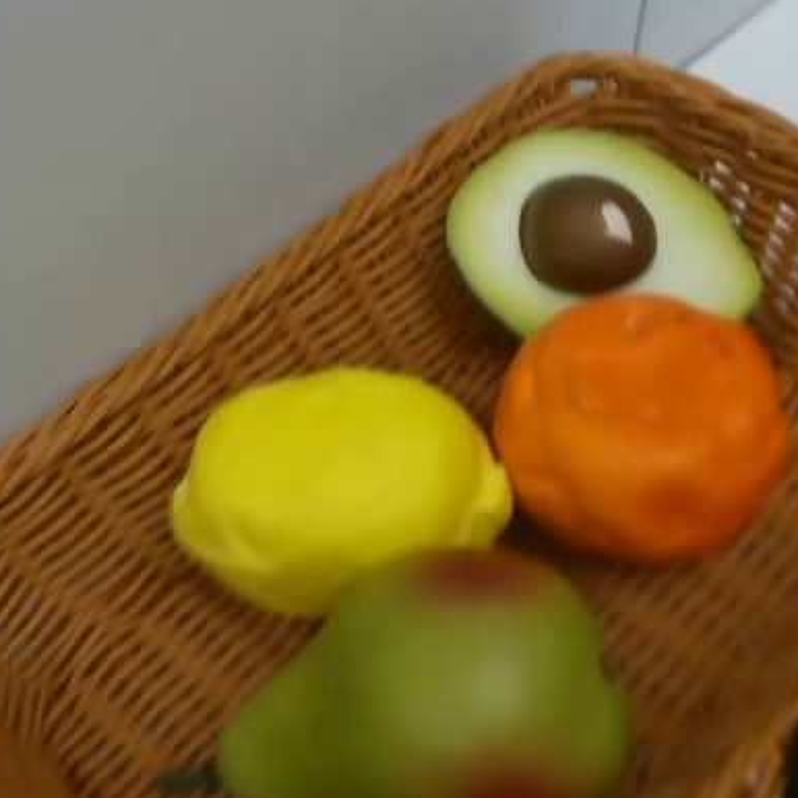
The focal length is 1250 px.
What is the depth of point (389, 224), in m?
0.339
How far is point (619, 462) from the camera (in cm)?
28.1
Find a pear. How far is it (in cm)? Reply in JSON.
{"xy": [451, 714], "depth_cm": 23.9}
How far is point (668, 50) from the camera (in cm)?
41.5
